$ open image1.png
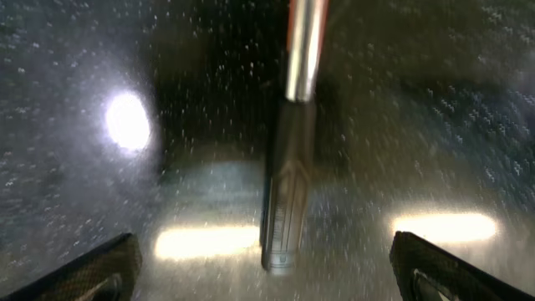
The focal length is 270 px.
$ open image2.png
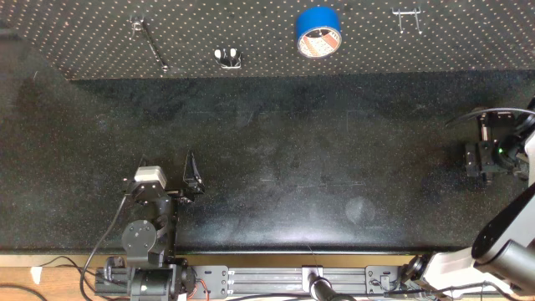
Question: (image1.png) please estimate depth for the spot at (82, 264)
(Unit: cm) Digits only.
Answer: 7.2

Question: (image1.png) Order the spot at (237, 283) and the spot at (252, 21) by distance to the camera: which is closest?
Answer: spot at (252, 21)

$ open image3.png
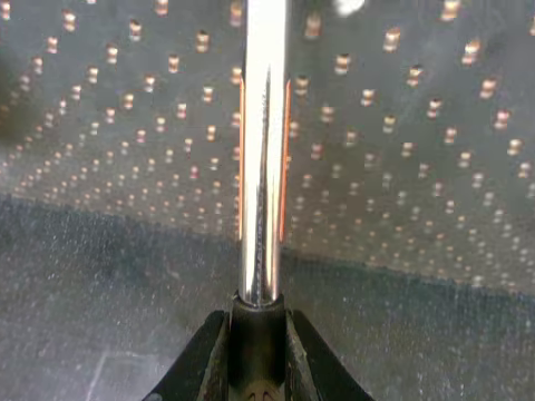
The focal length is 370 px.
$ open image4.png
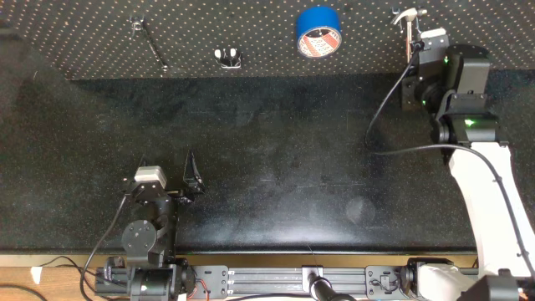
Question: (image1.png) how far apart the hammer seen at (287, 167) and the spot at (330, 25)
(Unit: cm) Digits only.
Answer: 5.4

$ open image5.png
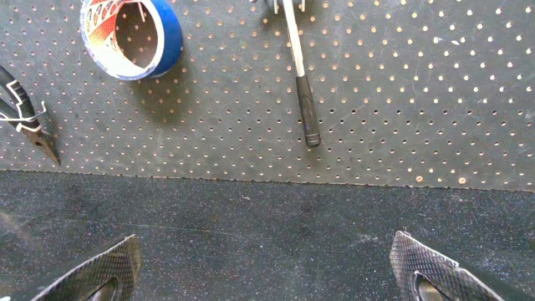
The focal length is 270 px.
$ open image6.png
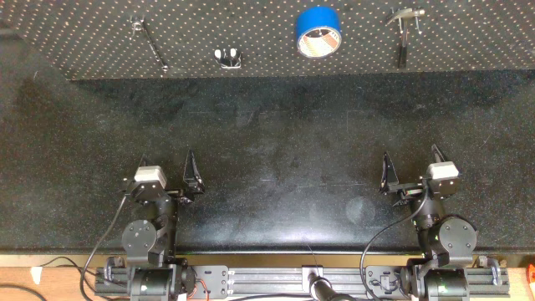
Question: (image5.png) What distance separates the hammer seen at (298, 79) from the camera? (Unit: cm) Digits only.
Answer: 31.0

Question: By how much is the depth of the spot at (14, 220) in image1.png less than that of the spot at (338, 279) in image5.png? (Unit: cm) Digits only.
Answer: 13.7

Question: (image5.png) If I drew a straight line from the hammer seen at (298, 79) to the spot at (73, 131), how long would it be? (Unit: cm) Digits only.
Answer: 34.4

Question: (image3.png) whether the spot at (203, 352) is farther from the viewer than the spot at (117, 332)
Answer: nope

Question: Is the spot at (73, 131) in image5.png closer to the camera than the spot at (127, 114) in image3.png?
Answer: nope

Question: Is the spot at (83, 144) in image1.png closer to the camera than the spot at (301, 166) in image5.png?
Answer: yep

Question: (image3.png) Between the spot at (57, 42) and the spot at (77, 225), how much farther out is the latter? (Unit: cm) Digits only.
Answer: 14.5

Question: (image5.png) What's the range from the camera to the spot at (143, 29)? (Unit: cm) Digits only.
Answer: 31.8

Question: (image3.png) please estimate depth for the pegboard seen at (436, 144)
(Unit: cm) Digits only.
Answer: 16.1

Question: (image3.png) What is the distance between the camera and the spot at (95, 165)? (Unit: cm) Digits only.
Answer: 23.4

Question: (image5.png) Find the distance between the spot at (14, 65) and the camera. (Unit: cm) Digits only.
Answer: 37.3

